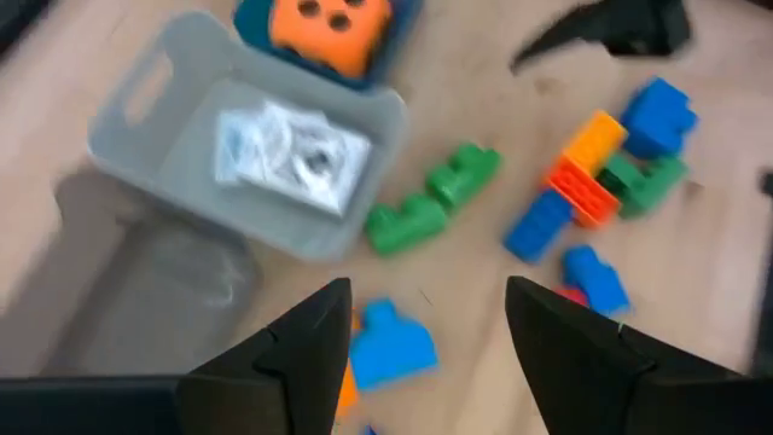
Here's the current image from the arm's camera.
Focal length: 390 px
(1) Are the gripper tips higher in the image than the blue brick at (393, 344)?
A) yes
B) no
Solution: A)
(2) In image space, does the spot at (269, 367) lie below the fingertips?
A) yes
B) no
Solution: A)
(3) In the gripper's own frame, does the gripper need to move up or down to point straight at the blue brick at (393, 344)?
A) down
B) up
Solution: A)
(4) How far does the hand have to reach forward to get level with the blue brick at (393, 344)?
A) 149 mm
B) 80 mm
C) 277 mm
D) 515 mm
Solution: A)
